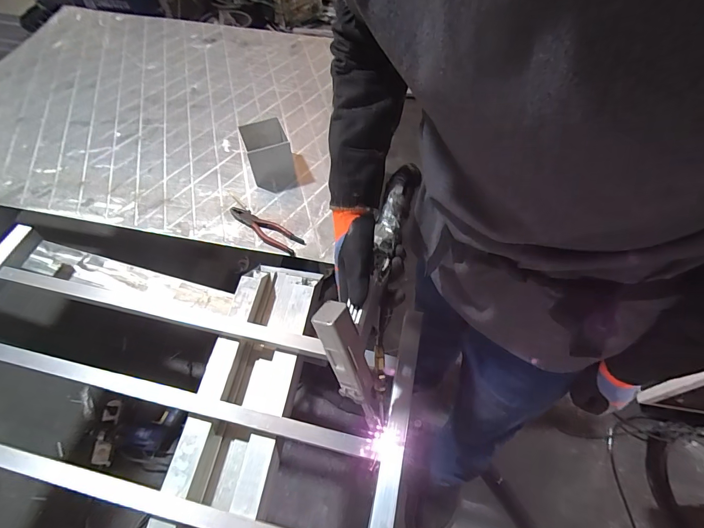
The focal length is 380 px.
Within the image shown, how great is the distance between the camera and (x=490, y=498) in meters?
1.091

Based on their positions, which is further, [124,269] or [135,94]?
[135,94]

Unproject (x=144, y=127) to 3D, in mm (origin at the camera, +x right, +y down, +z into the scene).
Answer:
(-572, -375, 1042)

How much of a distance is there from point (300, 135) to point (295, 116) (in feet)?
0.305

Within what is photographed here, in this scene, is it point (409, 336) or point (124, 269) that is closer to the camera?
point (409, 336)

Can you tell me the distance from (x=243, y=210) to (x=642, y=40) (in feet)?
2.644

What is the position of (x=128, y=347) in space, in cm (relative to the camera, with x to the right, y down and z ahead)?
(-78.0, 29.0, 132.0)

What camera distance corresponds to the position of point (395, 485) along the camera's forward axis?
530mm

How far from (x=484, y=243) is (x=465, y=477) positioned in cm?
92.8

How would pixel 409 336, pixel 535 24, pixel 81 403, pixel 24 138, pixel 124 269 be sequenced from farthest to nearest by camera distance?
pixel 81 403 > pixel 24 138 > pixel 124 269 > pixel 409 336 > pixel 535 24

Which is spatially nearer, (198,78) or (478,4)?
(478,4)

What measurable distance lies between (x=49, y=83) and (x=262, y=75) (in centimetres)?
65.2

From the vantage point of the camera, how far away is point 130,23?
4.377 feet

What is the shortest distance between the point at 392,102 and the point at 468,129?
262 millimetres

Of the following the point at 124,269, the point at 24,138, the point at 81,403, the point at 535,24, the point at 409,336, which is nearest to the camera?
the point at 535,24

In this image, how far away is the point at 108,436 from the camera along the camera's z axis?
3.739 feet

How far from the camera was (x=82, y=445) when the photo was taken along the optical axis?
114.0cm

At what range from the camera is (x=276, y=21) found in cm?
247.3

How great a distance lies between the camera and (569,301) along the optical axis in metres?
0.397

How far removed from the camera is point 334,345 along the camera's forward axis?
1.463 feet

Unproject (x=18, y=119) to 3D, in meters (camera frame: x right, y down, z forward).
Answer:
(-0.944, -0.409, 1.072)

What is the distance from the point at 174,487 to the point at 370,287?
1.358ft

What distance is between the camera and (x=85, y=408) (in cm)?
122.1
